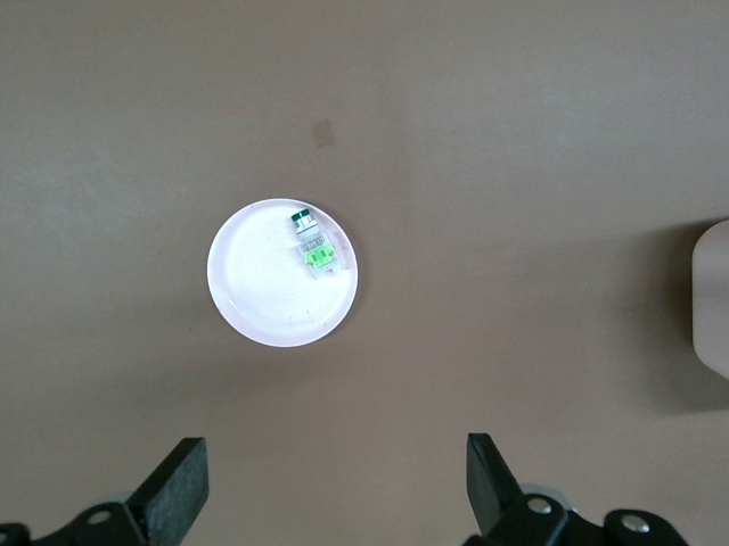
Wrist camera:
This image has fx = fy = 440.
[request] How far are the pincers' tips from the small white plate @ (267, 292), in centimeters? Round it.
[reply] I estimate 42 cm.
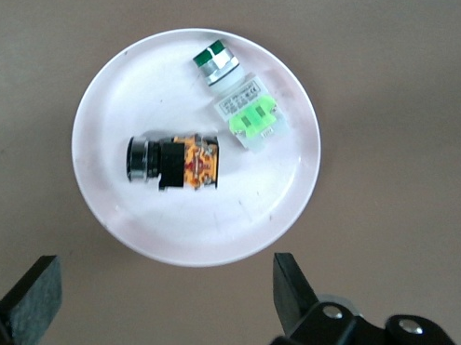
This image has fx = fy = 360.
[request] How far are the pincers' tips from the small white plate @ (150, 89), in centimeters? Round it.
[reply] I estimate 14 cm.
